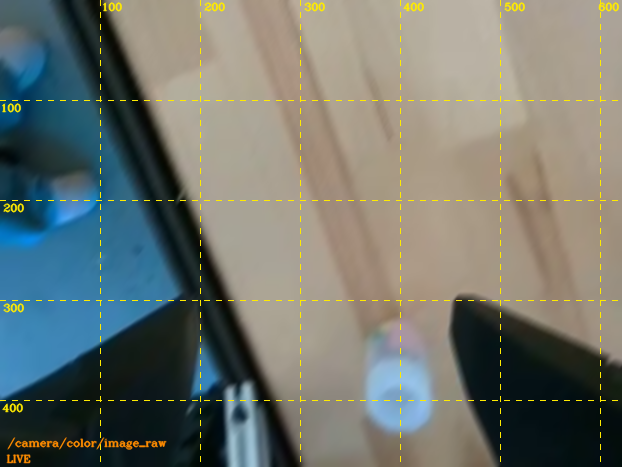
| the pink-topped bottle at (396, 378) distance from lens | 10 inches. |
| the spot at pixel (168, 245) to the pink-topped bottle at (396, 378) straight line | 6 inches. |
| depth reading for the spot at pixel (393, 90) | 10 inches. |
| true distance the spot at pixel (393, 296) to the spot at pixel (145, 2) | 9 inches. |
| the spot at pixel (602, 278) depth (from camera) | 11 inches. |
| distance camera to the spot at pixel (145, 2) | 11 inches. |
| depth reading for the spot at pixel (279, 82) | 11 inches. |
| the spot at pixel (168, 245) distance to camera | 12 inches. |
